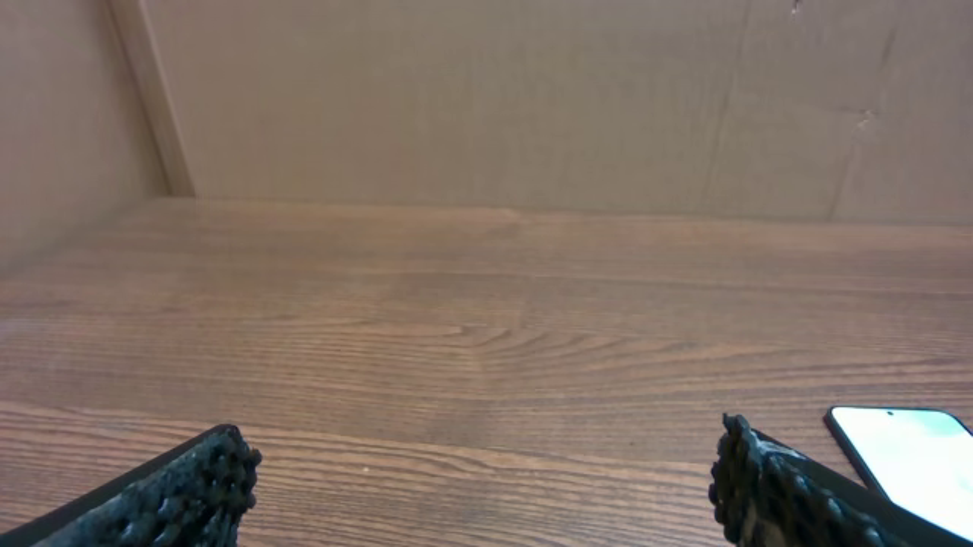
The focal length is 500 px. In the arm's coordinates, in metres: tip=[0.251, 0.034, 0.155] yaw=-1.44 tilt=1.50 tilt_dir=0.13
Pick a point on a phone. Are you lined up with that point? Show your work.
Phone: pixel (906, 445)
Where the gripper would land if it went straight down: below the image
Offset right in the image: about 0.248 m
Offset up in the image: about 0.136 m
Image right, in the arm's axes = (cos(yaw), sin(yaw)) = (cos(-1.44), sin(-1.44)) = (0.130, -0.991)
Image up, in the arm's axes = (-sin(yaw), cos(yaw)) = (0.991, 0.130)
Move = offset right * image right + offset up * image up = 0.248 * (0.130, -0.991) + 0.136 * (0.991, 0.130) = (0.167, -0.228) m
New position = tip + move = (0.251, 0.034) + (0.167, -0.228) = (0.418, -0.194) m
Length of the move = sqrt(0.167^2 + (-0.228)^2) = 0.283 m
Lined up (within 0.02 m)? 0.283 >= 0.02, so no
